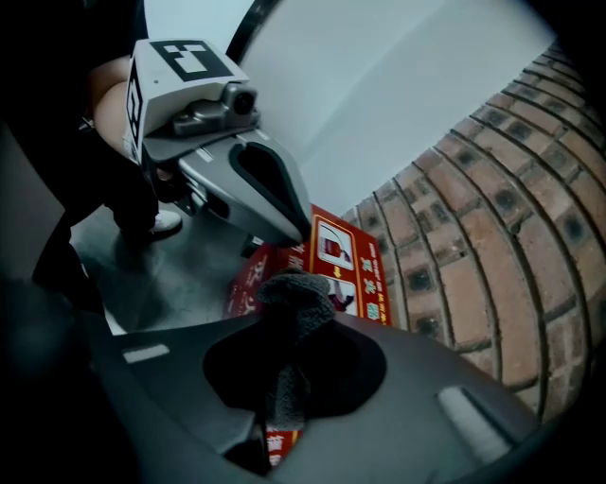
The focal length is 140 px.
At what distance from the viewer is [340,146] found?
0.303 meters

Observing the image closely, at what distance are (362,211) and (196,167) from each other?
1.218ft

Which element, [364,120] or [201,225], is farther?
[201,225]

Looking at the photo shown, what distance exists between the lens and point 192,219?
647mm

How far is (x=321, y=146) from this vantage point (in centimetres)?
31.9

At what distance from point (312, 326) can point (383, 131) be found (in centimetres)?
37.9

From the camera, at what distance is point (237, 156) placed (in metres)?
0.090

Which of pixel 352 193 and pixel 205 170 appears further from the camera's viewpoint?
pixel 352 193

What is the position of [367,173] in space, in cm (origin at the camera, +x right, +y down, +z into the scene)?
(16.7, -16.1, 31.8)

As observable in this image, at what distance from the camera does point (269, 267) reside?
13.5 cm

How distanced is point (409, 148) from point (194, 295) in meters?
0.872

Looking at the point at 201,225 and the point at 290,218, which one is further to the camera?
the point at 201,225

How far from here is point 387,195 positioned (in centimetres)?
30.0

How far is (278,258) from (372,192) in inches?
13.08

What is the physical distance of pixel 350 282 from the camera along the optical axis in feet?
0.585

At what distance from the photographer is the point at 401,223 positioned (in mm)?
246

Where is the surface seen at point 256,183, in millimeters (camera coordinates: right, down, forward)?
(-30, -37, 92)
